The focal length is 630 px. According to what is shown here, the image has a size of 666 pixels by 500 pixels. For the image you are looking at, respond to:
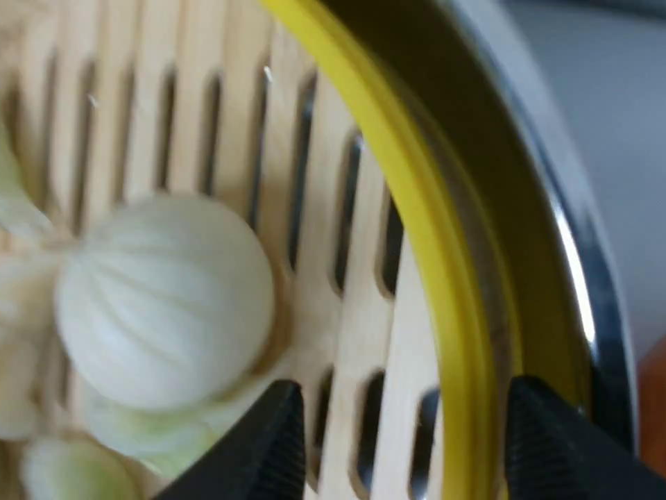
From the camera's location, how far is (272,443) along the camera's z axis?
9.4cm

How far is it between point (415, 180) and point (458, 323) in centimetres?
2.5

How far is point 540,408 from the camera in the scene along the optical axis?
96 millimetres

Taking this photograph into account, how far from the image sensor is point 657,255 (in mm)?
171

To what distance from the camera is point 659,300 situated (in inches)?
6.73

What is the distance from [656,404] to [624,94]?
89 millimetres

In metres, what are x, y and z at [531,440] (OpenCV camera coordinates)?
(0.031, 0.030, 0.097)

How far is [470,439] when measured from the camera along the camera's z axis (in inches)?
4.10

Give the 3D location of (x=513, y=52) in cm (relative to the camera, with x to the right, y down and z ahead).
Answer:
(3.1, -3.4, 10.7)

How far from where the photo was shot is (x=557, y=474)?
0.086 m

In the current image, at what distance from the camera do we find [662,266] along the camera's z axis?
6.72 inches

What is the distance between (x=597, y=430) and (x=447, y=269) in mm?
33

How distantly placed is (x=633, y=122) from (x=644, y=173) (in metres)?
0.015

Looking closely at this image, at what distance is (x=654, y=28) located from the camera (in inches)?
6.72

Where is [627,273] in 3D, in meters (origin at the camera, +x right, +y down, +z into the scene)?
(0.084, 0.007, 0.174)

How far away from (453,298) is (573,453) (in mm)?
30

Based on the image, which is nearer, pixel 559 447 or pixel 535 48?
pixel 559 447

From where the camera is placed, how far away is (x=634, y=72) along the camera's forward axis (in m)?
0.173

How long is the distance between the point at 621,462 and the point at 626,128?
12.1 centimetres
